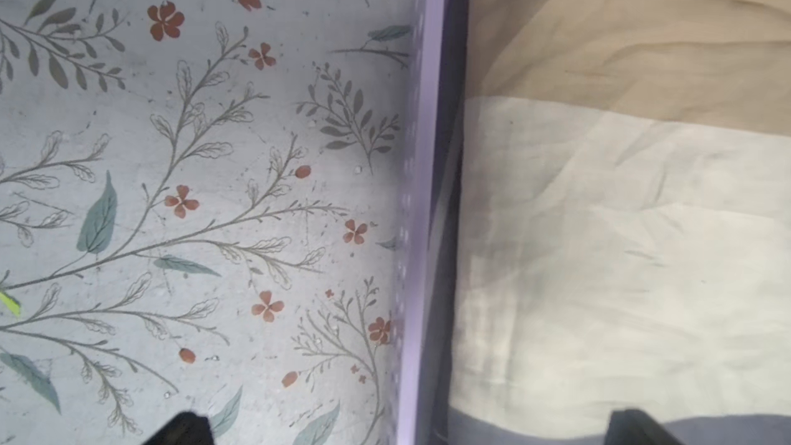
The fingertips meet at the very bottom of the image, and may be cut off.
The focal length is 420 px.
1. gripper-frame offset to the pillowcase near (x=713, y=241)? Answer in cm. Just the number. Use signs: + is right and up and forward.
(10.6, 1.0, 5.8)
